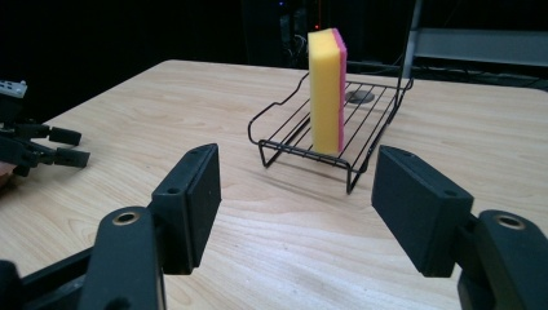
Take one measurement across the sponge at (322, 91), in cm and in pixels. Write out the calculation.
Actual span ≈ 2.9 cm
Opposite edges: (311, 92), (343, 91)
Span in the image = sqrt((343 - 311)^2 + (92 - 91)^2) = 32 px
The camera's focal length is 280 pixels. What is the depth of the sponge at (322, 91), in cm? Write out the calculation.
Distance from the camera = focal length * actual span / span in the image = 280 * 2.9 / 32 = 25.4 cm
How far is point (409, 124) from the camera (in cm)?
37.9
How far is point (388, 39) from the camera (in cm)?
204.1
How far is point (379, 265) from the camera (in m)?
0.232
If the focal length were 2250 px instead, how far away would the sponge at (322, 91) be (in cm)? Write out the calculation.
Distance from the camera = focal length * actual span / span in the image = 2250 * 2.9 / 32 = 203.9 cm
